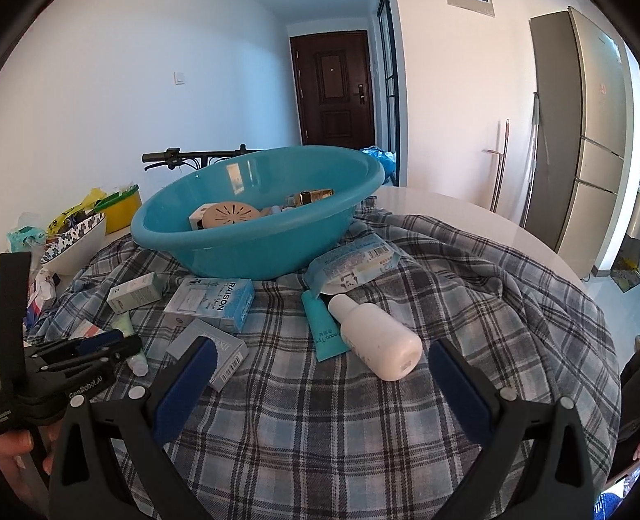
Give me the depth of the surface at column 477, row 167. 131.3 cm from the camera.
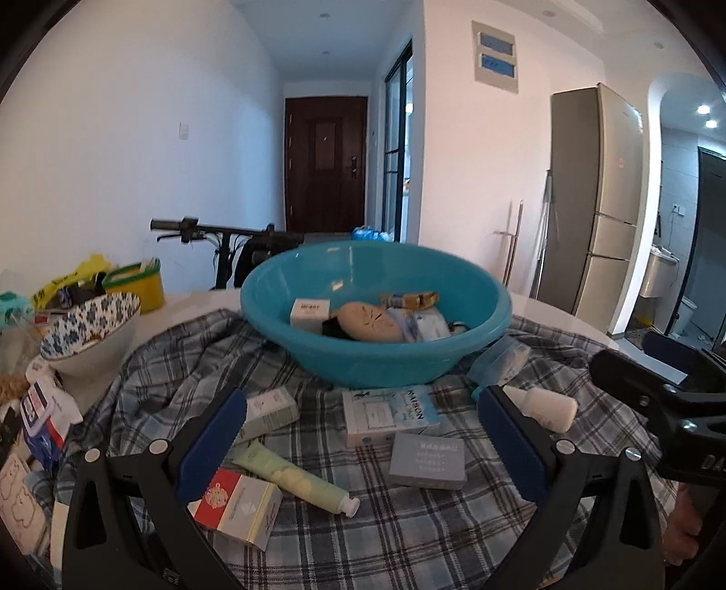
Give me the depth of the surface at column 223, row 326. 36.9 cm from the camera.
